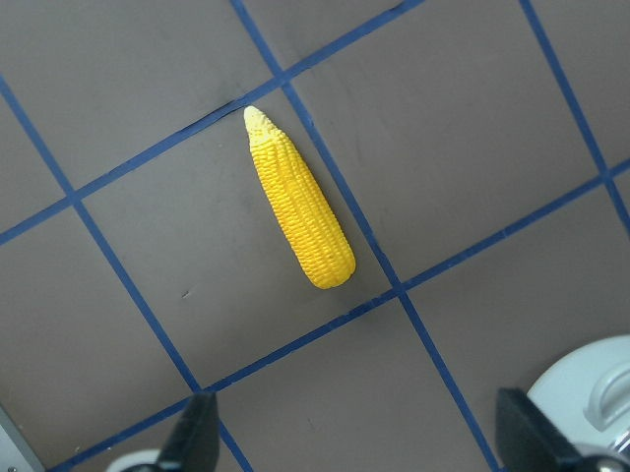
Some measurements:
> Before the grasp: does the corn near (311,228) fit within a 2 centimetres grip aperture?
nope
